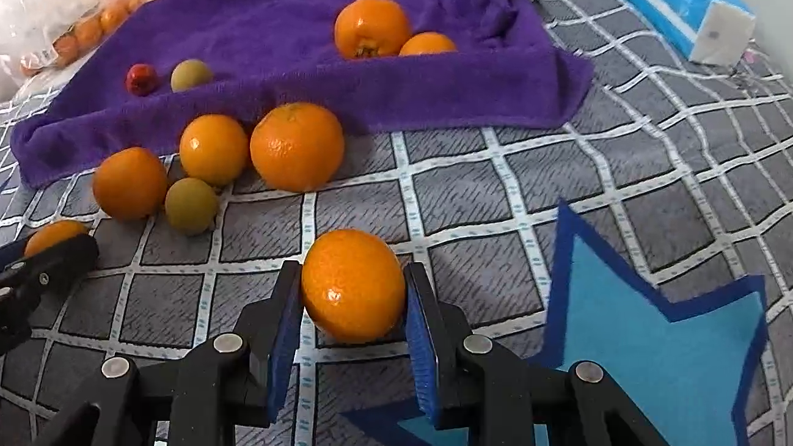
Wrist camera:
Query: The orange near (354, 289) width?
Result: 3 cm
